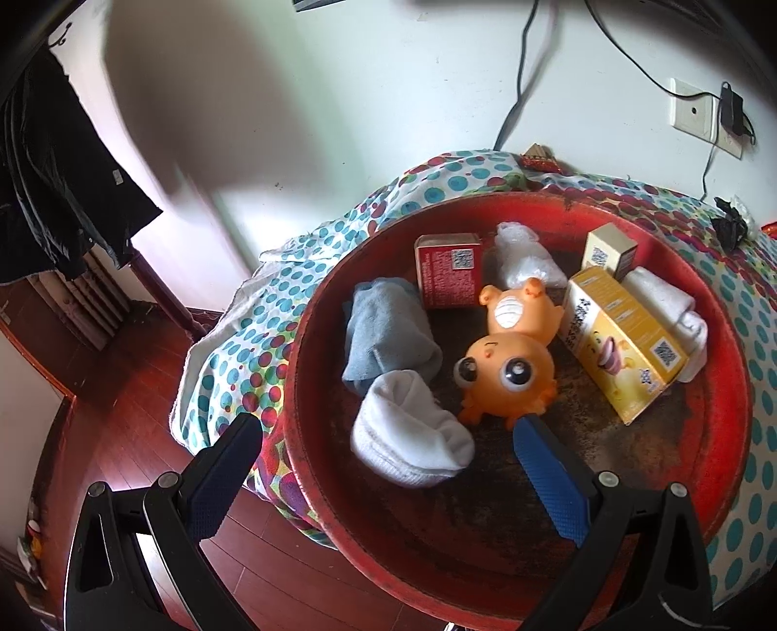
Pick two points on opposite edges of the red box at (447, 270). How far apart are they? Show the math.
True size ~ 4.2 cm
Opposite edges: (417, 272), (481, 269)
Size in pixels = sqrt((481 - 417)**2 + (272 - 269)**2) = 64 px
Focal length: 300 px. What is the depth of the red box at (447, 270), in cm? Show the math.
Depth = focal length * true size / size in pixels = 300 * 4.2 / 64 = 19.7 cm
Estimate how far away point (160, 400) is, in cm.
106.7
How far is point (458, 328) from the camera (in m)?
0.211
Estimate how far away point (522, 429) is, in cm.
9.7
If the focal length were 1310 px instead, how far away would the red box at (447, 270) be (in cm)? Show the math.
Depth = focal length * true size / size in pixels = 1310 * 4.2 / 64 = 86.0 cm
